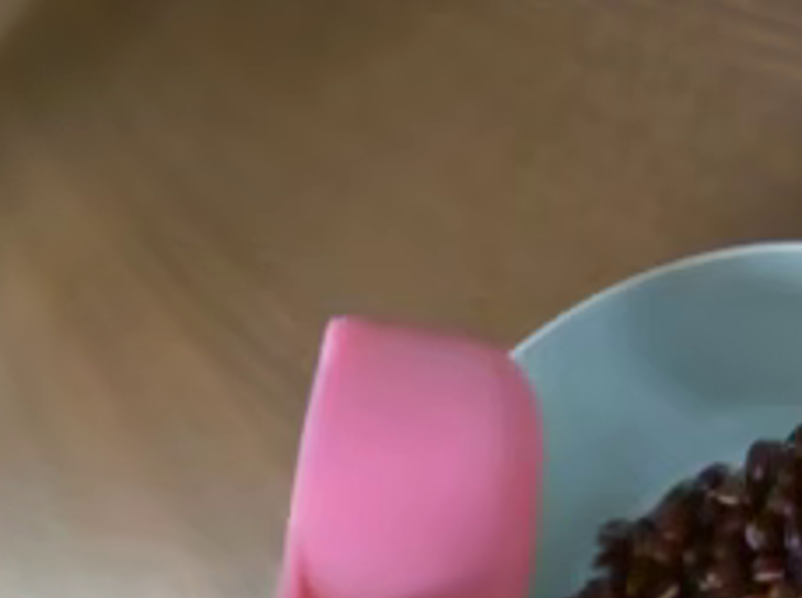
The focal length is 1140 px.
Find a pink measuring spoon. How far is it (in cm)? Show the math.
Location: (411, 529)
Edge pixels: (288, 539), (526, 580)
Span in pixels = sqrt((526 - 288)^2 + (580 - 539)^2) = 242 px
True span: about 2.6 cm
Depth = focal length * true span / span in pixels = 1140 * 2.6 / 242 = 12.2 cm
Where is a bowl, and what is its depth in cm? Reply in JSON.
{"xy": [754, 337], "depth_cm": 18.8}
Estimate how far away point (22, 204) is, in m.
0.663
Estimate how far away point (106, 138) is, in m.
0.618
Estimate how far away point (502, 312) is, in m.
0.339
